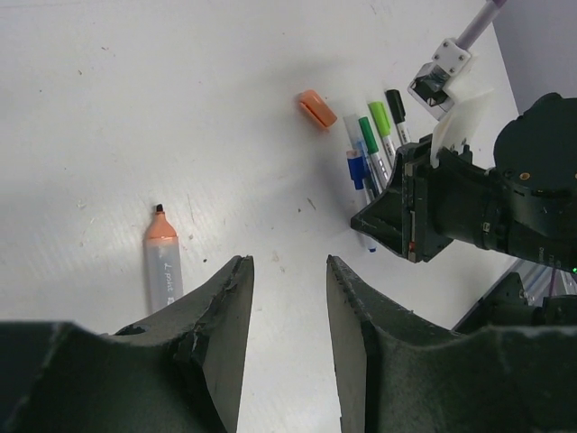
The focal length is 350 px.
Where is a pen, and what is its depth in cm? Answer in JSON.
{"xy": [163, 254], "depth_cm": 26.2}
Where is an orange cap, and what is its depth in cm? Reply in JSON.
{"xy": [311, 103], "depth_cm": 34.5}
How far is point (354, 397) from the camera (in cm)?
8.1
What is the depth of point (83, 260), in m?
0.246
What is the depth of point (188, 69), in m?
0.298
